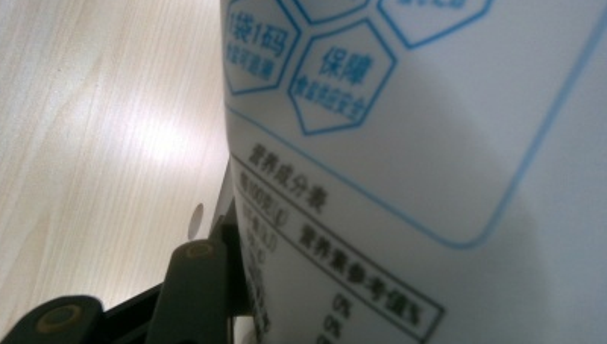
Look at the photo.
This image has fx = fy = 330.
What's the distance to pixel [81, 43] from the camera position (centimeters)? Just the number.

16.1

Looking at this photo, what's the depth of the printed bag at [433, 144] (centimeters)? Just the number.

5.2

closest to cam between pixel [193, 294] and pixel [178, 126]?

pixel [193, 294]

